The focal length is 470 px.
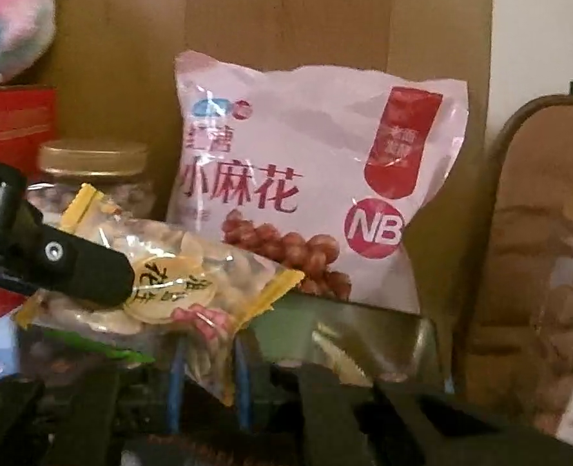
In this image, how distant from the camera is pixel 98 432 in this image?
0.205 ft

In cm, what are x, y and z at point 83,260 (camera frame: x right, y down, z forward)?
(-6.2, 0.9, 13.7)

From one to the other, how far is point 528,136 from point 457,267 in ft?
0.394

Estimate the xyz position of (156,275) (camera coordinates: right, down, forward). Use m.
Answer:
(-0.042, 0.014, 0.152)

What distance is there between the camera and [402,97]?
1.130ft

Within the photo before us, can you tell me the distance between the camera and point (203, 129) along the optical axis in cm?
35.0

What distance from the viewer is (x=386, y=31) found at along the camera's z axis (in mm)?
353

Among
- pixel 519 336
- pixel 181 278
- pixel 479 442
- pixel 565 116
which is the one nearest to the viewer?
pixel 479 442

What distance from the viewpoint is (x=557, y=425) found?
230 millimetres

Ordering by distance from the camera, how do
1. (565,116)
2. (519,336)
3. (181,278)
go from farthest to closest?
(519,336) → (565,116) → (181,278)

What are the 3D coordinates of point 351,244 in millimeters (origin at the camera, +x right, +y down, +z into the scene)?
(44, 8, 320)

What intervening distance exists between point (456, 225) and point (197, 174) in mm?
208

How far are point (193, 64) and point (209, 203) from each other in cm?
11.9

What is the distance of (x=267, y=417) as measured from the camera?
0.273 ft

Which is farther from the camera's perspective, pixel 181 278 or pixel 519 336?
pixel 519 336

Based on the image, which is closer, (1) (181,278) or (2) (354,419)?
(2) (354,419)

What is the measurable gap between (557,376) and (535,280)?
13.6cm

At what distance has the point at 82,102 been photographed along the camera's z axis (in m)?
0.416

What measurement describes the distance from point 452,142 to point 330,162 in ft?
0.318

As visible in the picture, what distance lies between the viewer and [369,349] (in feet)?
0.893

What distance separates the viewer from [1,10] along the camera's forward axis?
12.46 inches

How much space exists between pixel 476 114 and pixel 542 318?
164 millimetres

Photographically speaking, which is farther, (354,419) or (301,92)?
(301,92)
